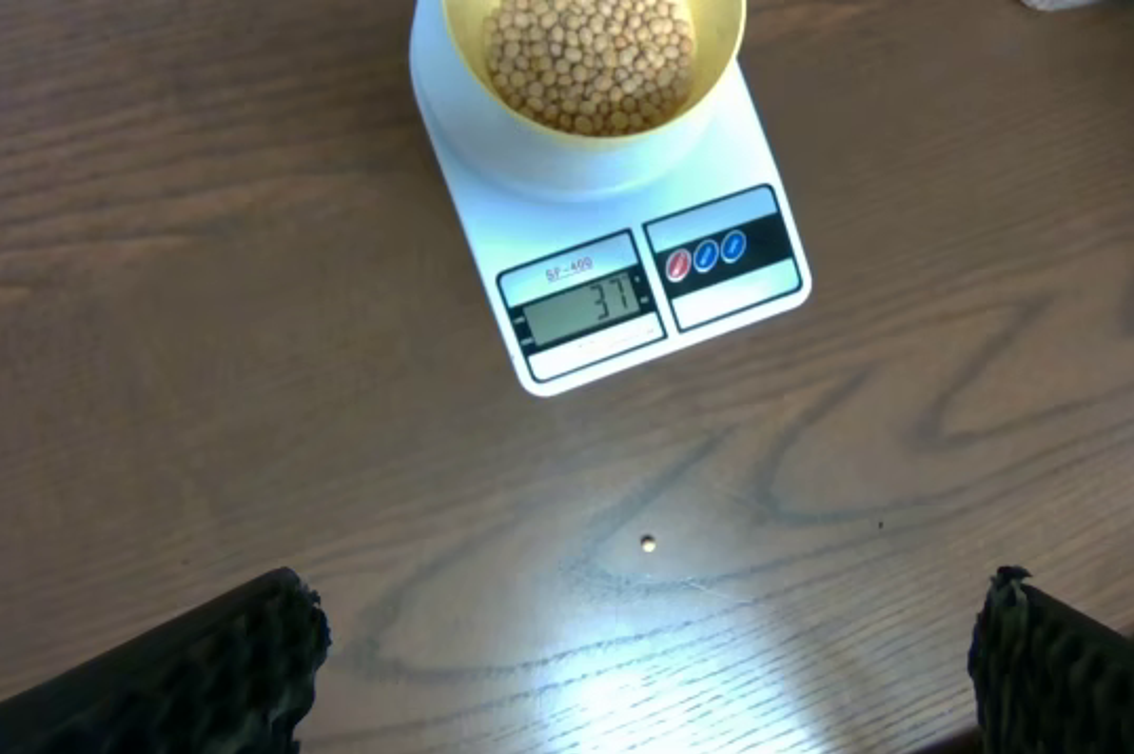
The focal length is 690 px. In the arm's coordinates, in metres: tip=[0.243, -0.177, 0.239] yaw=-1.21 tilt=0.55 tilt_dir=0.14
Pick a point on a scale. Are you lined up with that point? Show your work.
Scale: pixel (637, 262)
Going straight down, the gripper lands at: (586, 485)
Error right in the image ≈ 0.021 m
Error up in the image ≈ 0.107 m
Image right, in the arm's axes = (cos(yaw), sin(yaw)) = (cos(-1.21), sin(-1.21)) = (0.353, -0.936)
Image up, in the arm's axes = (-sin(yaw), cos(yaw)) = (0.936, 0.353)
Move = error right * image right + error up * image up = 0.021 * (0.353, -0.936) + 0.107 * (0.936, 0.353) = (0.108, 0.018) m
Target = tip + move = (0.243, -0.177) + (0.108, 0.018) = (0.351, -0.159) m
Length of the move = sqrt(0.108^2 + 0.018^2) = 0.109 m
Lined up (within 0.02 m)? 0.109 >= 0.02, so no
